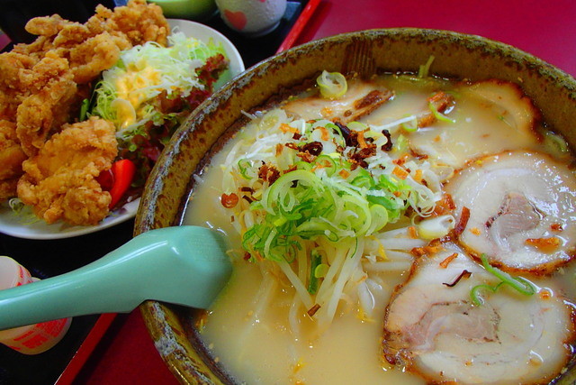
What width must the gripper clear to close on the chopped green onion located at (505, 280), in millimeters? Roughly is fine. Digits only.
9
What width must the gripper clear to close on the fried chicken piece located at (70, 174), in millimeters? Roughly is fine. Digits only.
51
